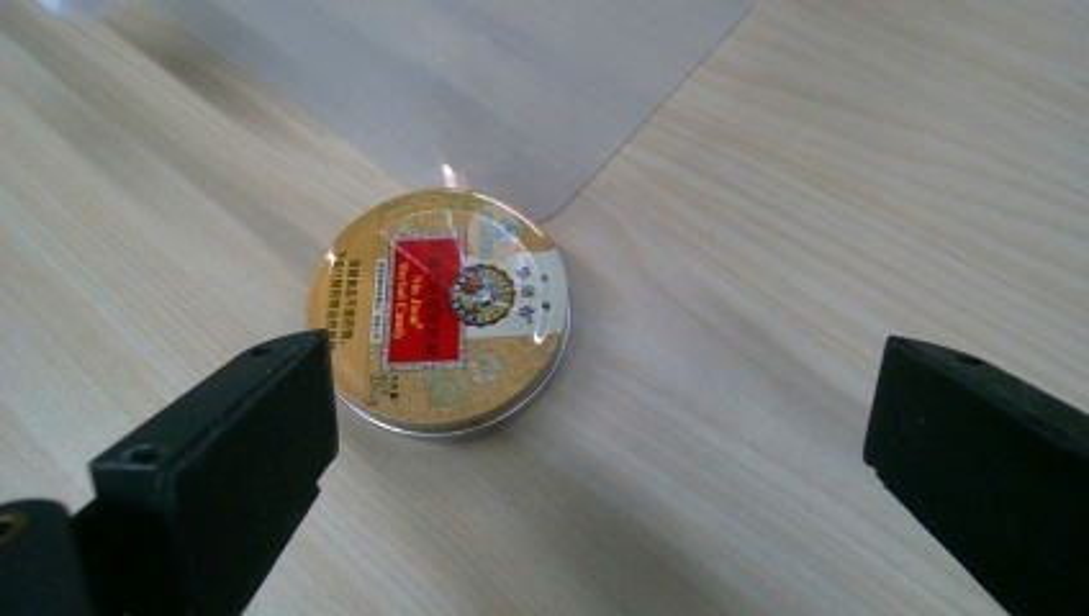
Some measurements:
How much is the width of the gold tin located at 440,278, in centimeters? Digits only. 6.8
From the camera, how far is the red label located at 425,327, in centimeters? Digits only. 14.6
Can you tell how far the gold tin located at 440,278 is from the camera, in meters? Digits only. 0.152
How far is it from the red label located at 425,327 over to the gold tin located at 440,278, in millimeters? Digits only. 15
